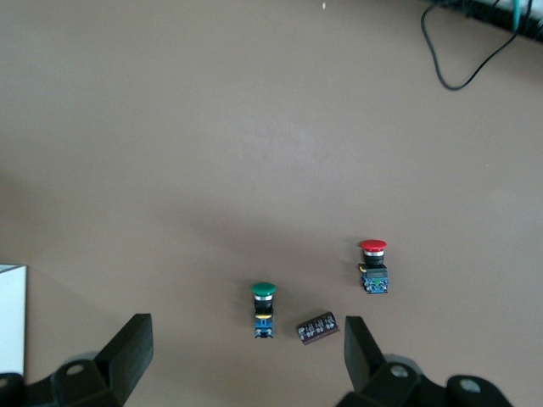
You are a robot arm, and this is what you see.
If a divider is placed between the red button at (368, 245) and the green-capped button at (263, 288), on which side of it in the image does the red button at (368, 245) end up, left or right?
right

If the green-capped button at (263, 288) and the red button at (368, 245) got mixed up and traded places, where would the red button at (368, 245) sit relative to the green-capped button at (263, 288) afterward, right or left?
left

